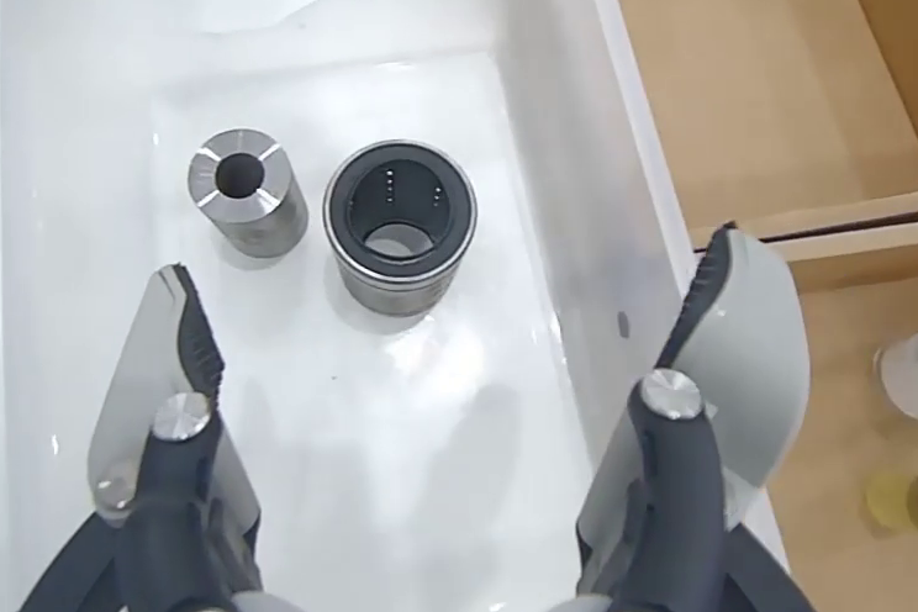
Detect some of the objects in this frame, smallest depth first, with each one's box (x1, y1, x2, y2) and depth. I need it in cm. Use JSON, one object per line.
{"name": "shiny metal cylindrical part", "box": [188, 128, 308, 259], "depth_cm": 22.5}
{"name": "shiny metal cylindrical part", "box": [323, 141, 478, 317], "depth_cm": 23.3}

